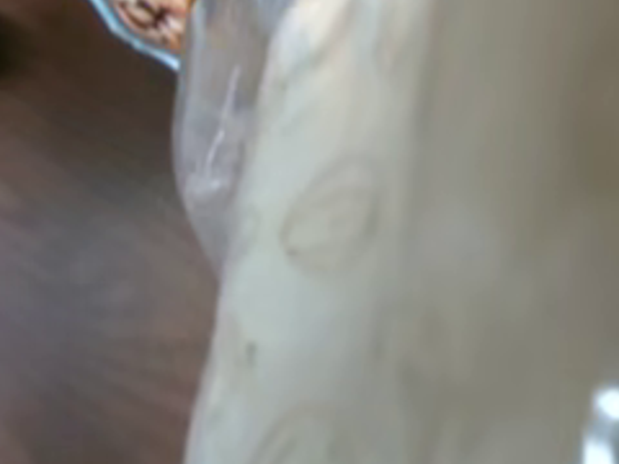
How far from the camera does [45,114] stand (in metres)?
0.416

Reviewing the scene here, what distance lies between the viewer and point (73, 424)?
0.413 m

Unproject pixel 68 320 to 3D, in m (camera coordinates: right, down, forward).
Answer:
(-0.107, 0.040, 0.410)

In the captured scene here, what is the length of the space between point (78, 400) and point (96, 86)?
143 millimetres

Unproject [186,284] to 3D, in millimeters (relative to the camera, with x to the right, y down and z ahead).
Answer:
(-46, 20, 340)

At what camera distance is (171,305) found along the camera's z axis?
348 millimetres

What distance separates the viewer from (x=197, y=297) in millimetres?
336

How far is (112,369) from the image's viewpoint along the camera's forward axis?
385mm

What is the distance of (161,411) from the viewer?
357 millimetres

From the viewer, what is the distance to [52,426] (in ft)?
1.403

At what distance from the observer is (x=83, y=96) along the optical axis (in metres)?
0.390

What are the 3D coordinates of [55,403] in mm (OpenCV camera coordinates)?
(-117, 81, 425)

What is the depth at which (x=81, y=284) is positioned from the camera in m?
0.400
